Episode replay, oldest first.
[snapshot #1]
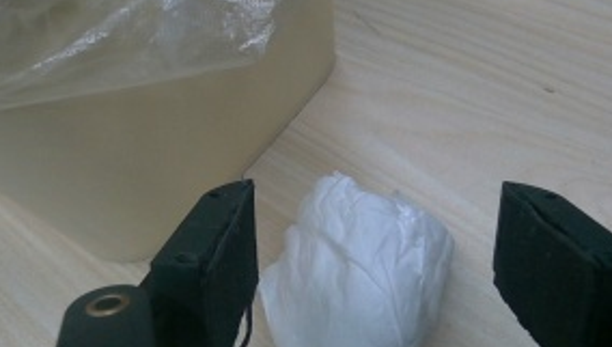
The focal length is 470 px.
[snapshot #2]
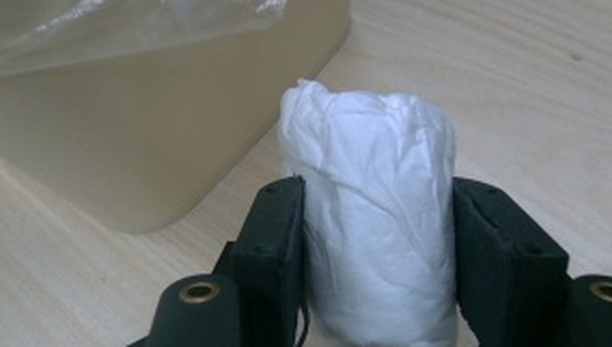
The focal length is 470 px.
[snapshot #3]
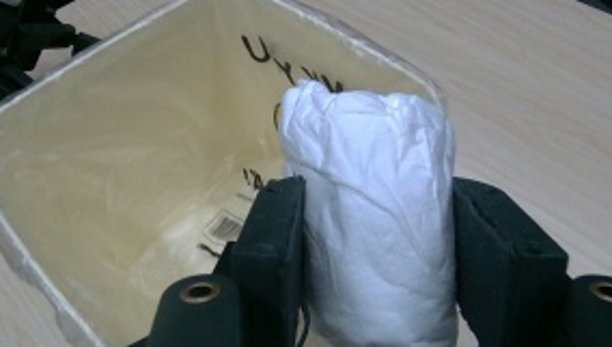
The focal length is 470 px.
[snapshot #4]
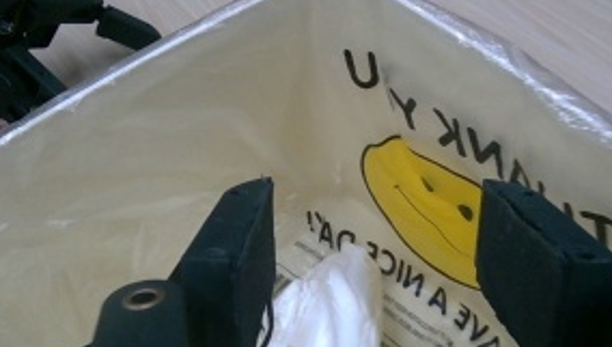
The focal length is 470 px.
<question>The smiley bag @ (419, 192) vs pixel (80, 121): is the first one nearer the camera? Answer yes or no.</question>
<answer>No</answer>
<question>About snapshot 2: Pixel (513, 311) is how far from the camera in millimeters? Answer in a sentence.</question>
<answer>Pixel (513, 311) appears at a camera distance of 70 millimetres.</answer>
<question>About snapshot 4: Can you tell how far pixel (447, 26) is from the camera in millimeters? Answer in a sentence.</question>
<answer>The photo places pixel (447, 26) at a depth of 145 millimetres.</answer>
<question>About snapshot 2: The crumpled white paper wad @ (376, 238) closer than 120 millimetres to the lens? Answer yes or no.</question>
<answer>Yes</answer>
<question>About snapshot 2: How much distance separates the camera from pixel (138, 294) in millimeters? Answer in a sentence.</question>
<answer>Pixel (138, 294) sits 160 millimetres from the camera.</answer>
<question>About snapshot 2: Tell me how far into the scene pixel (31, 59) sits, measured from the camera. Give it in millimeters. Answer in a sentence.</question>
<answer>Pixel (31, 59) has a depth from the camera of 96 millimetres.</answer>
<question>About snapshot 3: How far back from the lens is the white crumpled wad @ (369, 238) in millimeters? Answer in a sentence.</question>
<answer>The scene depth at the white crumpled wad @ (369, 238) is 91 millimetres.</answer>
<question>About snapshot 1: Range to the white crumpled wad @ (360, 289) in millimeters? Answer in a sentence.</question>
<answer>The estimated depth of the white crumpled wad @ (360, 289) from the camera is 119 millimetres.</answer>
